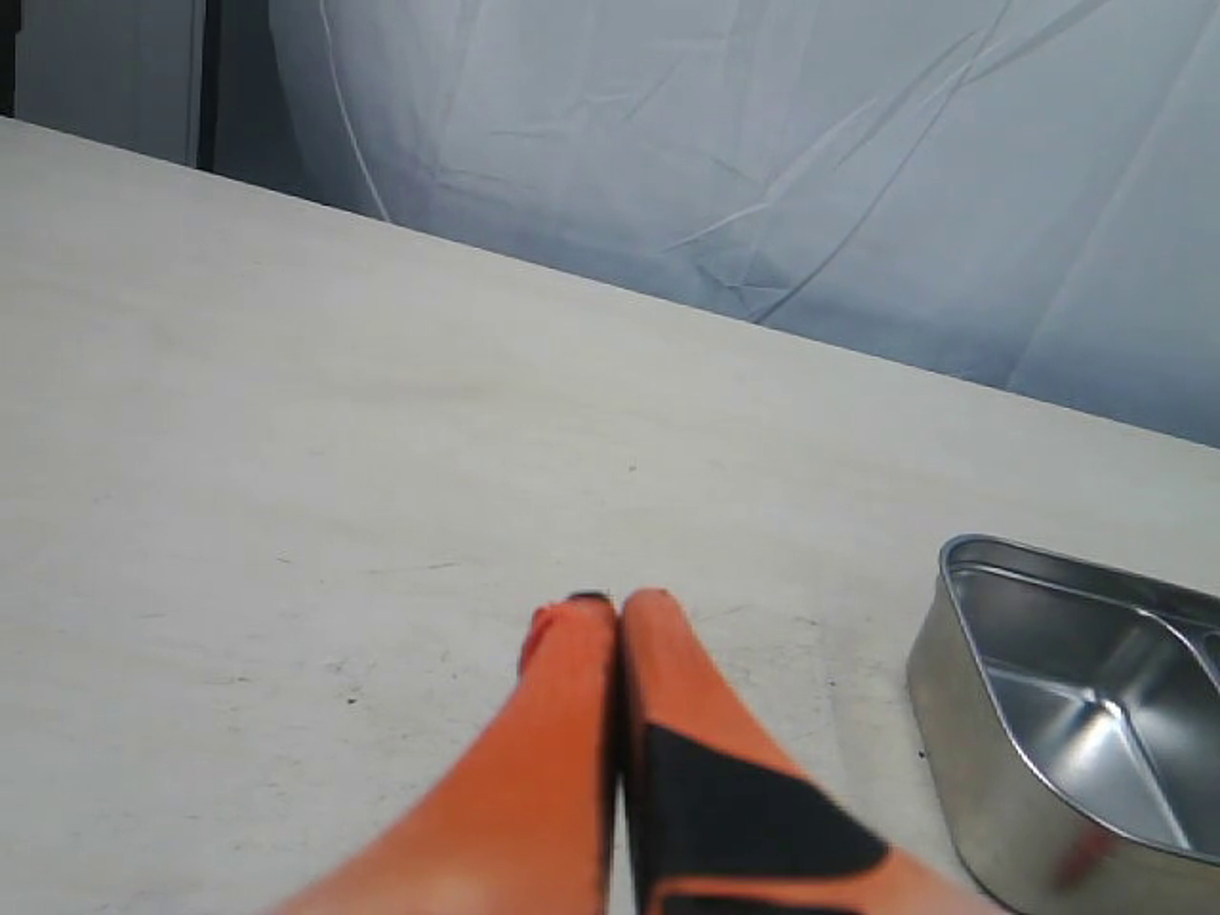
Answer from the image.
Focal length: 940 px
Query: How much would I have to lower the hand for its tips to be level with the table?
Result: 17.9 centimetres
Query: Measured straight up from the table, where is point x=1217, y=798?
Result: 2.3 centimetres
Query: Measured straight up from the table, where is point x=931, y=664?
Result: 2.9 centimetres
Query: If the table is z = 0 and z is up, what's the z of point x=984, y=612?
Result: 2.9 centimetres
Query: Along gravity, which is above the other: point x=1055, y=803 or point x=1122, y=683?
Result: Point x=1055, y=803
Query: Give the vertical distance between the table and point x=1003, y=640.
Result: 1.6 centimetres
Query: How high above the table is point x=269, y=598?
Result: 0.0 centimetres
